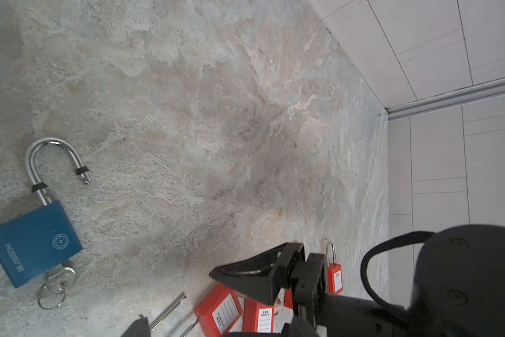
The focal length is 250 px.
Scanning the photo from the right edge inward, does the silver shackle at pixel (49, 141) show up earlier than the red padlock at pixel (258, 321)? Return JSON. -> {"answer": "no"}
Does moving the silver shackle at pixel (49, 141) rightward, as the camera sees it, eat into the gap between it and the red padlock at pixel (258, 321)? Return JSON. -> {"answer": "yes"}
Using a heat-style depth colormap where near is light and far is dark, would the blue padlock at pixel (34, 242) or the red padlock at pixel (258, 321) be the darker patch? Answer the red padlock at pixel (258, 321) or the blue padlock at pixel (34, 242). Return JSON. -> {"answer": "the red padlock"}
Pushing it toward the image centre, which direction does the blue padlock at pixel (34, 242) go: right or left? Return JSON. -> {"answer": "right"}
